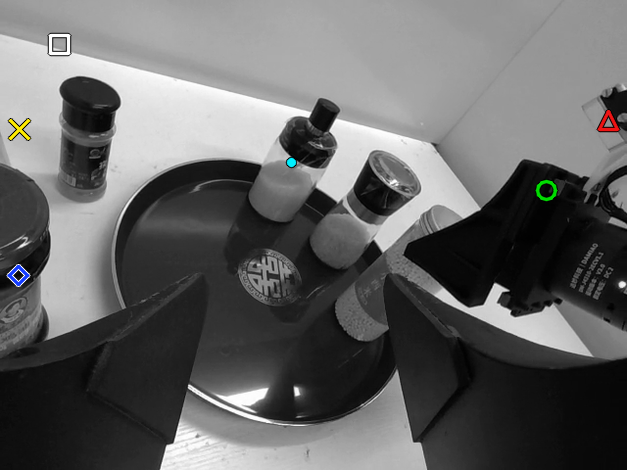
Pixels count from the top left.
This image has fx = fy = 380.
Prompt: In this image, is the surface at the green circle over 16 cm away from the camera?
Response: Yes.

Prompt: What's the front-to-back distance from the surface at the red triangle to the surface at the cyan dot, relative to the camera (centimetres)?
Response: Something like 16.2 cm.

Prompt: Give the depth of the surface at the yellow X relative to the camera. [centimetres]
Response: Approximately 36.6 cm.

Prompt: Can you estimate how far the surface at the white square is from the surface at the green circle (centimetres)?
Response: My estimate is 59.9 cm.

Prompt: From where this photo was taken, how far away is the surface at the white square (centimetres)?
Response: Its depth is about 50.7 cm.

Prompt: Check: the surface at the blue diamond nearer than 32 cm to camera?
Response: Yes.

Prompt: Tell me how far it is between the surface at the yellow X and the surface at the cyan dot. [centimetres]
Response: About 26.6 cm apart.

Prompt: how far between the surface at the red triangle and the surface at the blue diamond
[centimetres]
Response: Looks like 32.8 cm.

